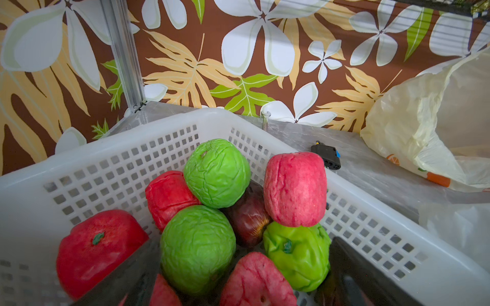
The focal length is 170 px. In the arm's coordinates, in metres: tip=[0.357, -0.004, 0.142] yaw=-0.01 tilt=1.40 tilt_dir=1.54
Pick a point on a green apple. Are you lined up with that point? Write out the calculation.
Green apple: pixel (197, 249)
Where the gripper would land, going straight down: (231, 290)
Gap right in the image ≈ -0.031 m
Gap up in the image ≈ 0.024 m
Image right, in the arm's axes = (cos(yaw), sin(yaw)) = (cos(-0.01), sin(-0.01)) = (1.000, -0.010)
Image up, in the arm's axes = (-sin(yaw), cos(yaw)) = (0.010, 1.000)
Move = gap right * image right + gap up * image up = -0.031 * (1.000, -0.010) + 0.024 * (0.010, 1.000) = (-0.031, 0.024) m
New position = tip + move = (0.357, -0.004) + (-0.031, 0.024) = (0.326, 0.020) m
Distance to move = sqrt((-0.031)^2 + 0.024^2) = 0.039 m
Lined up (within 0.02 m)? 0.039 >= 0.02, so no
